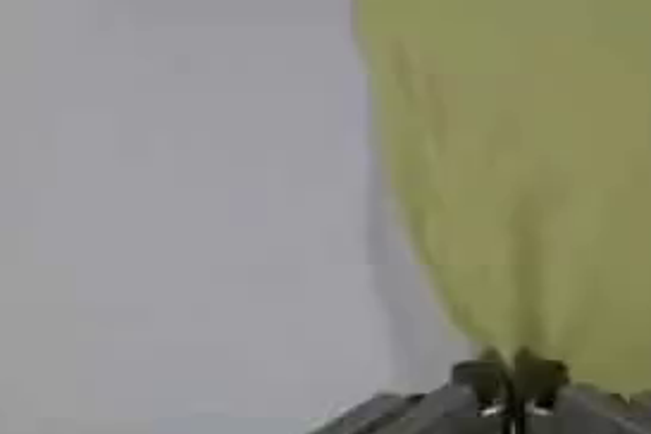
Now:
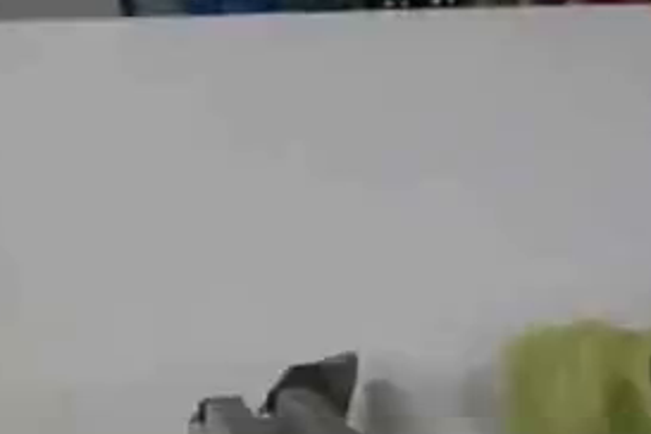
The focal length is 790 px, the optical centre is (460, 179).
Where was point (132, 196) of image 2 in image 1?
[106, 34]
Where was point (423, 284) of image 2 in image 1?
[303, 71]
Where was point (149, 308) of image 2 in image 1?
[122, 83]
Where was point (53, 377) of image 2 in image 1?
[64, 113]
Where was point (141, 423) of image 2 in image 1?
[122, 129]
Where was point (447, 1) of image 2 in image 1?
out of view
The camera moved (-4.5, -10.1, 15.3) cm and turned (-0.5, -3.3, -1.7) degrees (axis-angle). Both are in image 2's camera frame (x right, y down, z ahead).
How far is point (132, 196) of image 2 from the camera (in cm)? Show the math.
Match in image 1: (106, 34)
Lens distortion: small
Corrected for the turn = (106, 34) rotated by (0.5, 3.3, 1.7) degrees = (163, 21)
Disparity in y = 21 - 196 = -175 px
Pixels from centre = 21 - 179 = -158 px
Depth = (focal length · move down - pixels from centre · move ahead) / disparity = (790 · (-10.1) - (-158) · 15.3) / (-175) = (-7979 - (-2417.4)) / (-175) = -5561.6 / (-175) = 31.8 cm
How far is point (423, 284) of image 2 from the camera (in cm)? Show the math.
Match in image 1: (303, 71)
Lens distortion: small
Corrected for the turn = (303, 71) rotated by (0.5, 3.3, 1.7) degrees = (353, 61)
Disparity in y = 61 - 284 = -223 px
Pixels from centre = 61 - 179 = -118 px
Depth = (focal length · move down - pixels from centre · move ahead) / disparity = (790 · (-10.1) - (-118) · 15.3) / (-223) = (-7979 - (-1805.4)) / (-223) = -6173.6 / (-223) = 27.7 cm
